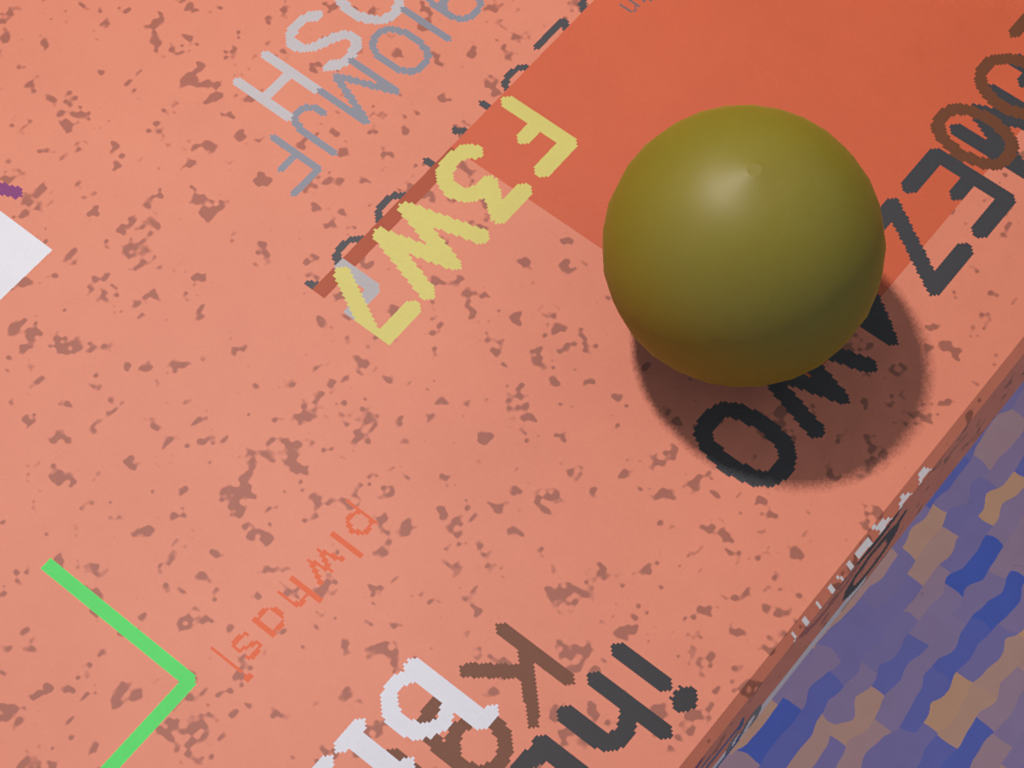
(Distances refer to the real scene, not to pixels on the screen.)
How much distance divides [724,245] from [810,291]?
0.062 feet

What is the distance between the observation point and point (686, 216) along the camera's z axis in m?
0.417

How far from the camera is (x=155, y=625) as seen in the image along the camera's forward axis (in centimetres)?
43.7

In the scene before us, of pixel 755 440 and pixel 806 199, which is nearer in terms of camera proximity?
pixel 806 199

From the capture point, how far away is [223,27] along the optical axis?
50.5 centimetres

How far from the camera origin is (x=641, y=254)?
16.69 inches

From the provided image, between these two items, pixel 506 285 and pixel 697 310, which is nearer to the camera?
pixel 697 310

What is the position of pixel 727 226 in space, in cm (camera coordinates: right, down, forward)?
(4.1, -3.0, 41.4)

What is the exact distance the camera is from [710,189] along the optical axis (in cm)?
41.7

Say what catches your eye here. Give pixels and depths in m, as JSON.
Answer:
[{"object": "ball", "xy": [743, 246], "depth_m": 0.414}]

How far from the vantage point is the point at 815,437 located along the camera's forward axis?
454 mm

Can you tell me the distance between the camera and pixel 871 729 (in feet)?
3.784

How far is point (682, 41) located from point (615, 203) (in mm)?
80

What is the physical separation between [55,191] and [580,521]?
14.0 centimetres

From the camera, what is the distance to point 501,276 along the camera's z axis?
473 mm

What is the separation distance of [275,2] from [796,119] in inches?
5.49

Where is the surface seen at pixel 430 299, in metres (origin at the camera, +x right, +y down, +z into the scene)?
(-0.017, -0.018, 0.471)

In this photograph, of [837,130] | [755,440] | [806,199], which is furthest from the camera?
[837,130]
